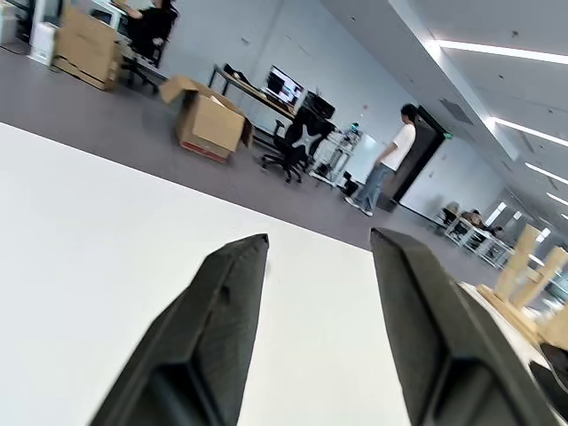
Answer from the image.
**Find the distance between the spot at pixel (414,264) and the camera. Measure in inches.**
Around 2.7 in.

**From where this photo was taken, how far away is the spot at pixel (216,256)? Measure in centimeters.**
Around 7.6 cm.

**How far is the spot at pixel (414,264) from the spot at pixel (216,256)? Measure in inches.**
Around 2.1 in.

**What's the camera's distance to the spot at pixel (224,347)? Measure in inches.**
Around 2.5 in.

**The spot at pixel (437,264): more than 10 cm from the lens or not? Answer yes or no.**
No.

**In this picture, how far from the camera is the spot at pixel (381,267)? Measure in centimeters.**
Around 8.8 cm.

